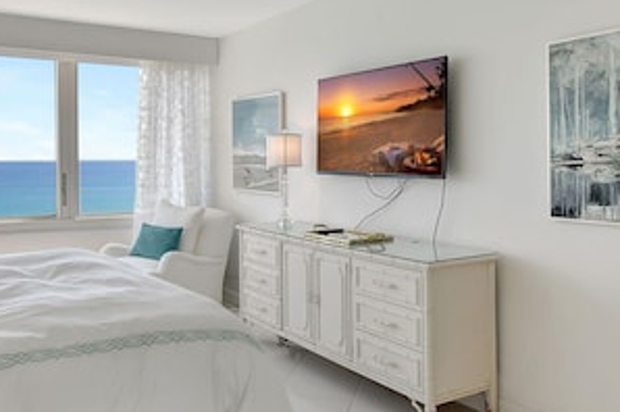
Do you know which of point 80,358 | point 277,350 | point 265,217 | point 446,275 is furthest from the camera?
point 265,217

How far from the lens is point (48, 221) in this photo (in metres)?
4.75

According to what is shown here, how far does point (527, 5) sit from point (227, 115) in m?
2.99

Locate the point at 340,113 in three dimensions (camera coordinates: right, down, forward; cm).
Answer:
(18, -63, 390)

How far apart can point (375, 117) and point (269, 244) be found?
1098 millimetres

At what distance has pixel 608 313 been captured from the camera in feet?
9.07

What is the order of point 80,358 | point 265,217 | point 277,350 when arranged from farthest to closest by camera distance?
point 265,217, point 277,350, point 80,358

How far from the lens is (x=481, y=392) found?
3.24 m

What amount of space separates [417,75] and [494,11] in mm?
532

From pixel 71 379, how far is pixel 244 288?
8.45ft

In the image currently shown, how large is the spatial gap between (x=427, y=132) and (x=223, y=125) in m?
2.52

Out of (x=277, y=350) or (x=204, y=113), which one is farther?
(x=204, y=113)

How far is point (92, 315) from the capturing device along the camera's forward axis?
1.99 meters

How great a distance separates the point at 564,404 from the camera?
2.97 m

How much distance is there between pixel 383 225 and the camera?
377 centimetres

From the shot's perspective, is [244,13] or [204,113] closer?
[244,13]

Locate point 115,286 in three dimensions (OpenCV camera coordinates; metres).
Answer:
(-0.82, 0.33, 2.43)

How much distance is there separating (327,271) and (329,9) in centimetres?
184

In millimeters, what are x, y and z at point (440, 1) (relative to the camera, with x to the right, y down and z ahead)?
(715, -1160, 3286)

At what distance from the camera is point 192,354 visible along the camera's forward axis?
1.99 metres

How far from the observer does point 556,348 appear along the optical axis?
2970 millimetres

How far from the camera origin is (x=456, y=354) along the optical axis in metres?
3.06

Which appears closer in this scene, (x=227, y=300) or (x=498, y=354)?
(x=498, y=354)
